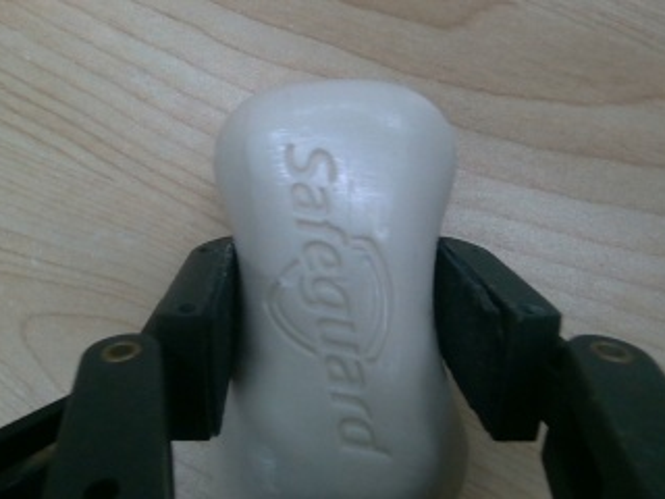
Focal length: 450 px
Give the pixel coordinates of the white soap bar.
339,281
